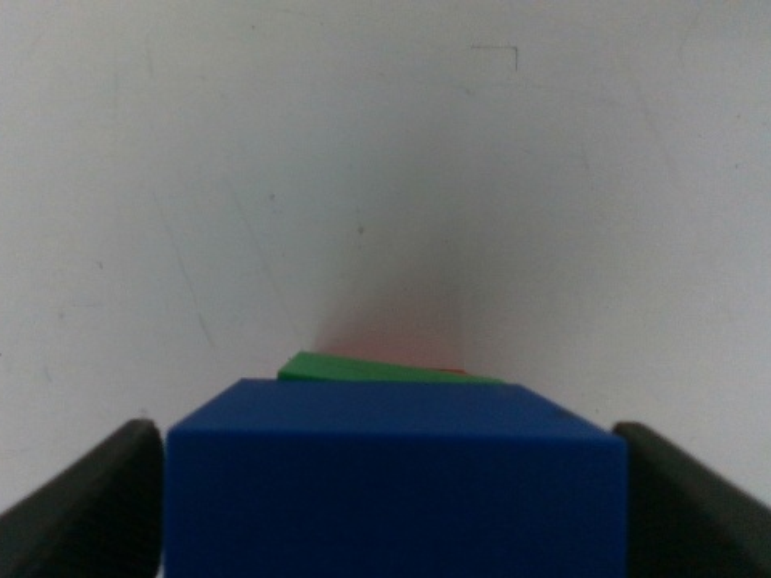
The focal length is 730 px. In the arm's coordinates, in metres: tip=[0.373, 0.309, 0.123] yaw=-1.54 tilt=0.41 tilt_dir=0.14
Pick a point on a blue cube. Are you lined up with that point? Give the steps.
Blue cube: pixel (394, 482)
Going straight down, the gripper lands at: (378, 481)
Gap right in the picture ≈ 0.002 m
Gap up in the picture ≈ 0.003 m
Picture right, in the arm's axes = (cos(yaw), sin(yaw)) = (cos(-1.54), sin(-1.54)) = (0.031, -1.000)
Picture up, in the arm's axes = (-sin(yaw), cos(yaw)) = (1.000, 0.031)
Move = gap right × picture right + gap up × picture up = 0.002 × (0.031, -1.000) + 0.003 × (1.000, 0.031) = (0.003, -0.002) m
Target = tip + move = (0.373, 0.309) + (0.003, -0.002) = (0.376, 0.307) m
Length of the move = √(0.003² + (-0.002)²) = 0.004 m
Lined up (within 0.02 m)? 0.004 < 0.02, so yes
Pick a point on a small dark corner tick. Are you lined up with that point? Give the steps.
Small dark corner tick: pixel (516, 48)
Going straight down, the gripper lands at: (378, 481)
Gap right in the picture ≈ 0.046 m
Gap up in the picture ≈ 0.117 m
Picture right, in the arm's axes = (cos(yaw), sin(yaw)) = (cos(-1.54), sin(-1.54)) = (0.031, -1.000)
Picture up, in the arm's axes = (-sin(yaw), cos(yaw)) = (1.000, 0.031)
Move = gap right × picture right + gap up × picture up = 0.046 × (0.031, -1.000) + 0.117 × (1.000, 0.031) = (0.118, -0.042) m
Target = tip + move = (0.373, 0.309) + (0.118, -0.042) = (0.491, 0.267) m
Length of the move = √(0.118² + (-0.042)²) = 0.125 m
Lined up (within 0.02 m)? 0.125 ≥ 0.02, so no
